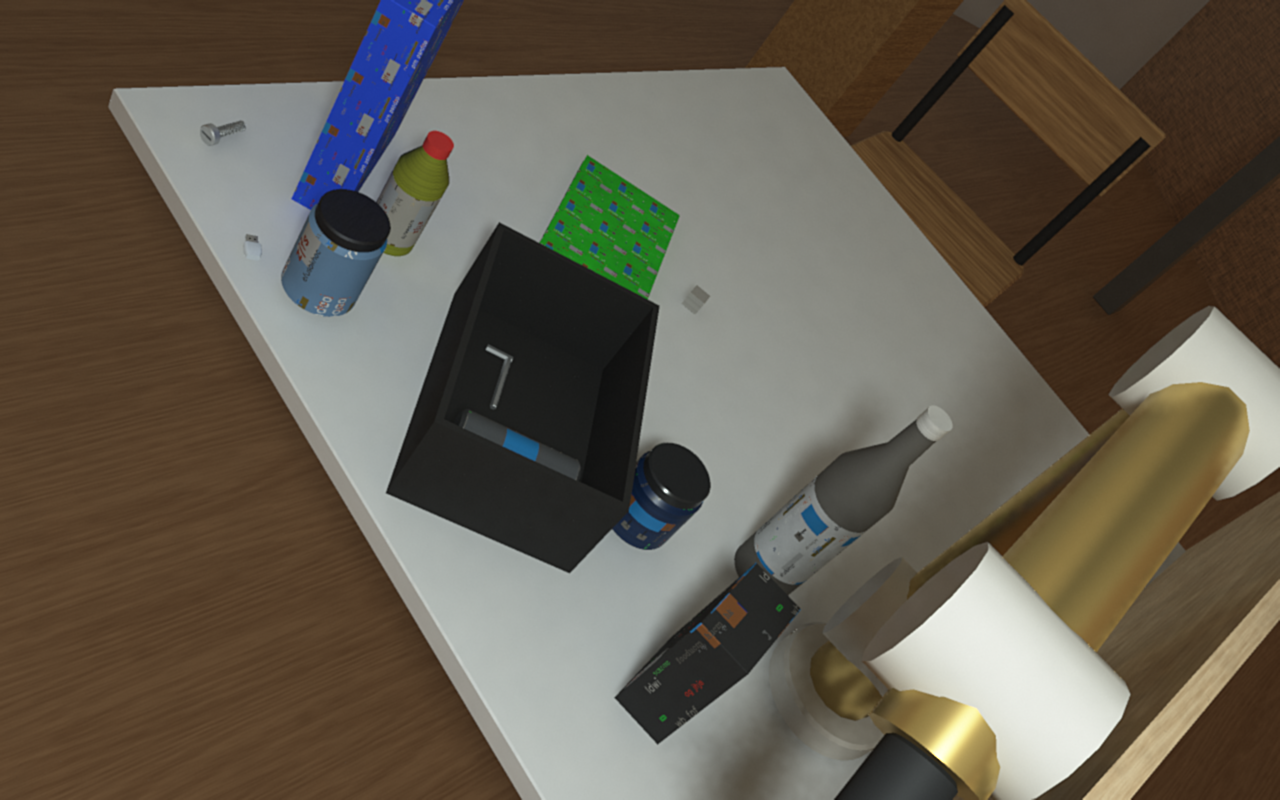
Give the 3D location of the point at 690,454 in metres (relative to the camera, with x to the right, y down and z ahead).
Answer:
(0.053, 0.057, 1.248)

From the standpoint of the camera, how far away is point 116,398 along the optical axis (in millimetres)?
1800

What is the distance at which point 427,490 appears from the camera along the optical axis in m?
1.131

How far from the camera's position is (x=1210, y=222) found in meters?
3.526

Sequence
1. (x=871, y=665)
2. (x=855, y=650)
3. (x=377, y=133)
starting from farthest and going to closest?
(x=377, y=133) → (x=855, y=650) → (x=871, y=665)

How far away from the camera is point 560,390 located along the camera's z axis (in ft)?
4.409

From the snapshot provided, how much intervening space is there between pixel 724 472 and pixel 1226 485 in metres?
0.580

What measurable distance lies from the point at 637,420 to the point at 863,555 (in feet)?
1.324

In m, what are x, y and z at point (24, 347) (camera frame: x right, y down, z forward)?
(-0.910, -0.078, 1.772)

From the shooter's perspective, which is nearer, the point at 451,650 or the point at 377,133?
the point at 451,650

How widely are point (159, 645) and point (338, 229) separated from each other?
0.761 meters

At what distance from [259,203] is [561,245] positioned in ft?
1.217

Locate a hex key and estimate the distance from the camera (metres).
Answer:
[502, 374], 1.302 metres

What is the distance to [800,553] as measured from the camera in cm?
125.5

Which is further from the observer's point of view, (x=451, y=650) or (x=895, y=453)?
(x=895, y=453)

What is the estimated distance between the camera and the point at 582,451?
1304mm

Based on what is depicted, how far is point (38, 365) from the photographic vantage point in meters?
1.766

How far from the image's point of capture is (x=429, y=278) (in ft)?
4.422
